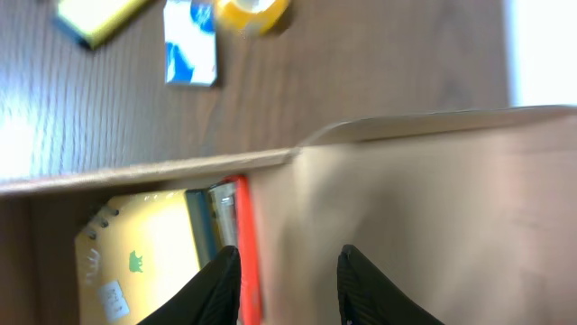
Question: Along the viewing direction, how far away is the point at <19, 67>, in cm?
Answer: 17.4

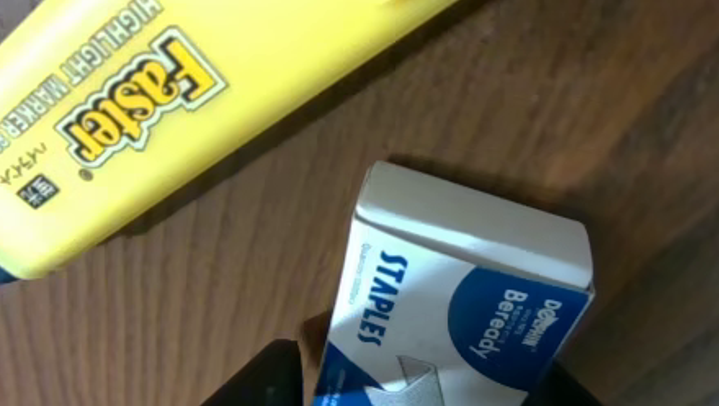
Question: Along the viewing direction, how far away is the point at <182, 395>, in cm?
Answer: 12.0

